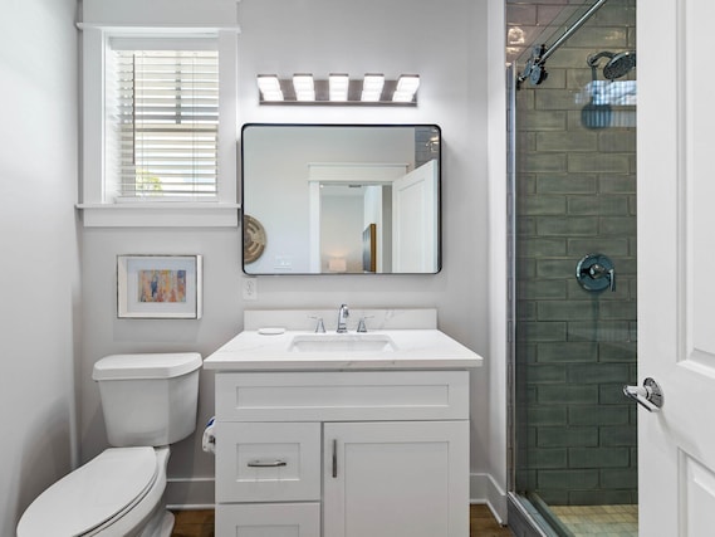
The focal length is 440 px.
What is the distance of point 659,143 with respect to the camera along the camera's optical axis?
940 millimetres

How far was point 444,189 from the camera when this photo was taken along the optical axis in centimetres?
210

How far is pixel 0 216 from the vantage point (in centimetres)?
145

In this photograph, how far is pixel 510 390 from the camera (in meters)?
1.90

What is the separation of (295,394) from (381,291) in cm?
77

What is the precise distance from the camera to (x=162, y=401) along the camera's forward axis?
1.73 metres

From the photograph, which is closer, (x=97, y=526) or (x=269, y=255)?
(x=97, y=526)

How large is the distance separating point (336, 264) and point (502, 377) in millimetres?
898

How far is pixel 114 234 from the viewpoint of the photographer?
200 centimetres

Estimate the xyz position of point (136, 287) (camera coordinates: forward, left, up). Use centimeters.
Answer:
(199, 103, -9)

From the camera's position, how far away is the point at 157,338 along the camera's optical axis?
2017 mm

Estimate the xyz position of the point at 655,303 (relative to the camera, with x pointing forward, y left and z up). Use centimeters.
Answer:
(96, -64, -8)

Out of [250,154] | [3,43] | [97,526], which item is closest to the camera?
[97,526]

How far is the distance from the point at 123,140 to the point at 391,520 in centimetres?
201

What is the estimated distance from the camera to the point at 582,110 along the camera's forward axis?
4.81ft

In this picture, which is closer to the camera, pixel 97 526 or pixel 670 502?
pixel 670 502

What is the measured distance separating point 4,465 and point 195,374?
27.2 inches

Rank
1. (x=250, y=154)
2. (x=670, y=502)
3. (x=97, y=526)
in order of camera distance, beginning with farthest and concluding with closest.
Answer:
(x=250, y=154) > (x=97, y=526) > (x=670, y=502)

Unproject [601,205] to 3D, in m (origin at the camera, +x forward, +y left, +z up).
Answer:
(1.37, -0.75, 0.19)

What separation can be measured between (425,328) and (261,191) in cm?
100

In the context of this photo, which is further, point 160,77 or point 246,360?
point 160,77

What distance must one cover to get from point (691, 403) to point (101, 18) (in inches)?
100

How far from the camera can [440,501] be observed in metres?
1.49
